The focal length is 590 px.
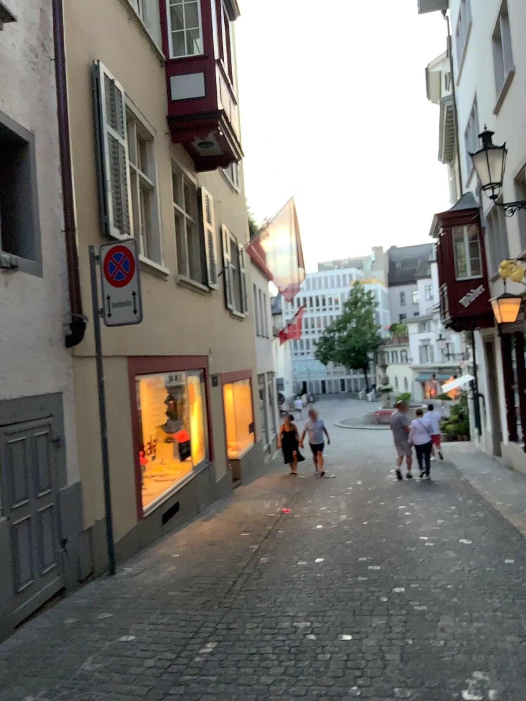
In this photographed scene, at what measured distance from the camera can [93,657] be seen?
3602 millimetres

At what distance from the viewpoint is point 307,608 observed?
4266mm

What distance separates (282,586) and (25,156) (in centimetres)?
392

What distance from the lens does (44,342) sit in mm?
4664

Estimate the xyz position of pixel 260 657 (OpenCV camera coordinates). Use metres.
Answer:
(-0.01, 1.86, 3.48)

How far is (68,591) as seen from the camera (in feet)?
16.4

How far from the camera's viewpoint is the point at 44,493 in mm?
4680

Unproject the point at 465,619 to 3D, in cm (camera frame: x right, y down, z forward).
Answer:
(136, 184, 391)

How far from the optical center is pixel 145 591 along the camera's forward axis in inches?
193

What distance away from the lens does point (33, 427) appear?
453 centimetres

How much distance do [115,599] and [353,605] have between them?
1908 millimetres

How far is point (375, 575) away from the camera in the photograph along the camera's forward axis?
4.92 metres

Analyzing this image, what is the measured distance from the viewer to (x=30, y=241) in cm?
445

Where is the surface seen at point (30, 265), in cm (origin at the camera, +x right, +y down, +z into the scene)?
(-176, -59, 446)
